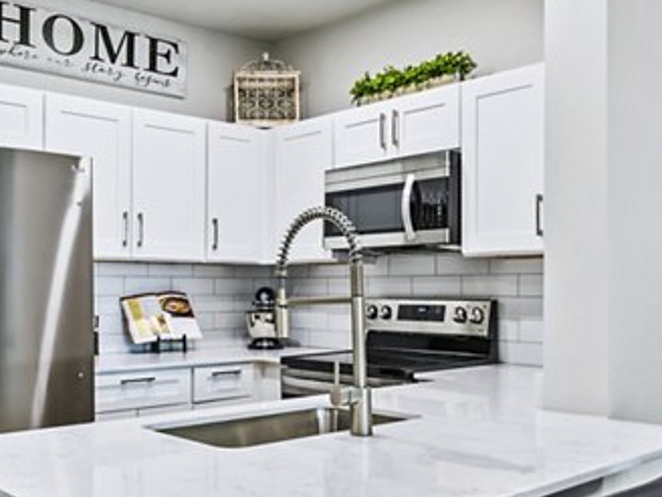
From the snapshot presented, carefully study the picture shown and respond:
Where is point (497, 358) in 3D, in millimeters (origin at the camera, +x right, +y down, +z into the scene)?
(746, 501, 3646)

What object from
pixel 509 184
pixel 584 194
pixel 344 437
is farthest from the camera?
pixel 509 184

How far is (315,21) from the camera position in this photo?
4478mm

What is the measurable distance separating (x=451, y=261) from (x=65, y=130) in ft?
6.21

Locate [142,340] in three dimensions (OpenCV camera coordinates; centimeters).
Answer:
(-93, 45, 379)

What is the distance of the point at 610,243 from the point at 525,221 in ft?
3.95

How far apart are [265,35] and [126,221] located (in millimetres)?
1653

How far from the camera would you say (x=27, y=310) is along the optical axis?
272 cm

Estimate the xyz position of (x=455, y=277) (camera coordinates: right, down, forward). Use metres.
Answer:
(0.58, 0.14, 3.85)

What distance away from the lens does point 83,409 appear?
286 cm

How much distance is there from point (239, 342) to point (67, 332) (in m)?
1.66

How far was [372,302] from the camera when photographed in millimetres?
4121

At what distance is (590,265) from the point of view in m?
2.06

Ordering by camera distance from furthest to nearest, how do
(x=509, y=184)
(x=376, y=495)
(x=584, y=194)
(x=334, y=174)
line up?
(x=334, y=174) > (x=509, y=184) > (x=584, y=194) > (x=376, y=495)

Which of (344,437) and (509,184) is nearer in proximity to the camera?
(344,437)

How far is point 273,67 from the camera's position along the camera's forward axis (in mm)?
4488

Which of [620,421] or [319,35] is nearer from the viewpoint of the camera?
[620,421]

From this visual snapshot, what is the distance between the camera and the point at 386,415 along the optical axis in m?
2.07

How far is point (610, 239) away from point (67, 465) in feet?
4.63

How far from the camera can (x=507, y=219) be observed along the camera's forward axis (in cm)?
331

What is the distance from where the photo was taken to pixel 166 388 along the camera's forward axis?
11.2 ft

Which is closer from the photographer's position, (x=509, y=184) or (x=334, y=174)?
(x=509, y=184)

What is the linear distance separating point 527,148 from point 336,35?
5.49 feet
